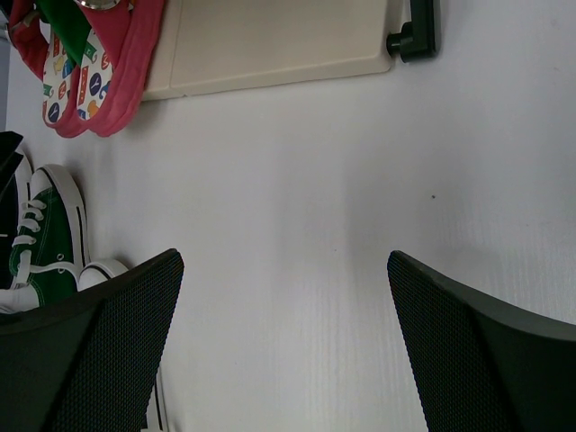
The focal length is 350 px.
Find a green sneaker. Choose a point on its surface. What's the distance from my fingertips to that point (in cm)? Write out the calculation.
Where the fingertips would meet: at (282, 258), depth ≈ 14.9 cm
Green sneaker: at (49, 256), depth ≈ 43.1 cm
Ahead = object depth - fingertip depth = 43.1 - 14.9 = 28.2 cm
Right of the fingertips ≈ -29.4 cm
Down from the fingertips ≈ 3.3 cm
Straight-line distance = √(ahead² + right² + down²) = √(28.2² + (-29.4)² + 3.3²) = 40.9 cm
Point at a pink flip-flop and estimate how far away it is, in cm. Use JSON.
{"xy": [122, 38], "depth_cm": 35.7}
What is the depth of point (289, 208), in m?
0.303
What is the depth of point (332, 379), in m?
0.270
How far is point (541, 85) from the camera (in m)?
0.210
